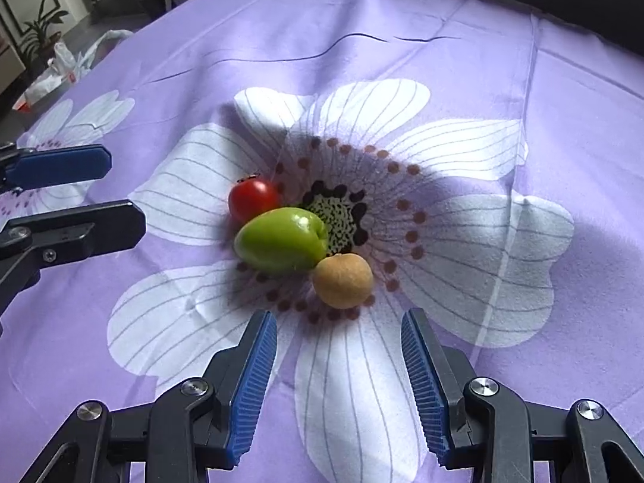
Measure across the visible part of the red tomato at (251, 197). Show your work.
Actual size: about 2.7 cm
Edges: (229, 208), (274, 186)
Size in pixels = sqrt((274 - 229)^2 + (208 - 186)^2) = 50 px
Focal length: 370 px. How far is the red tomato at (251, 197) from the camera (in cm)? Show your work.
Depth = focal length * actual size / size in pixels = 370 * 2.7 / 50 = 20.0 cm
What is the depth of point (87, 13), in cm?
164.3
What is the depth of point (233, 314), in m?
0.17
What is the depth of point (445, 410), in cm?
7.2
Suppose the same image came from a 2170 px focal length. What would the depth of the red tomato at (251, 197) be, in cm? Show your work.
Depth = focal length * actual size / size in pixels = 2170 * 2.7 / 50 = 117.2 cm
